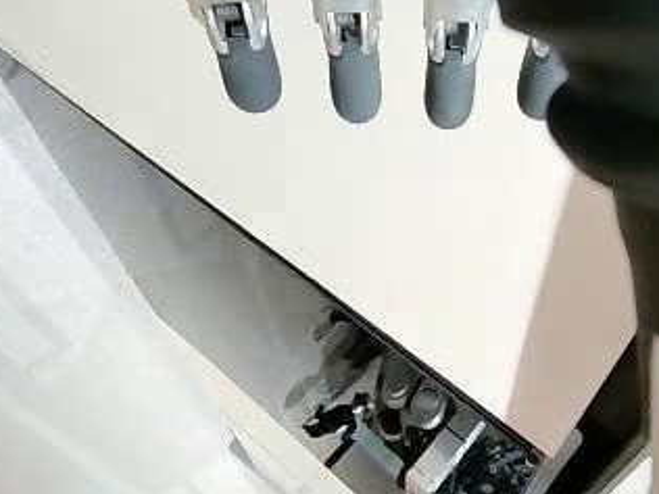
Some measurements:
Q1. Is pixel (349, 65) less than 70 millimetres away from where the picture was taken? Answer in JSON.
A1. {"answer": false}

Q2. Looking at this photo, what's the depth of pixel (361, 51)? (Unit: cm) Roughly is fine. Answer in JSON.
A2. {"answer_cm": 17}

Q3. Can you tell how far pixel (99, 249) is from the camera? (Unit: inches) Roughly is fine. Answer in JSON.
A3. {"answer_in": 42}

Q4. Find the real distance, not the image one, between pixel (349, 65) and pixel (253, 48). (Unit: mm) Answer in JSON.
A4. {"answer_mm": 26}

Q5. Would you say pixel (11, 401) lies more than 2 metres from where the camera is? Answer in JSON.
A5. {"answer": false}

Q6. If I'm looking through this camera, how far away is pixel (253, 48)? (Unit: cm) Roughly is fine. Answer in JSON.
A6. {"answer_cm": 17}

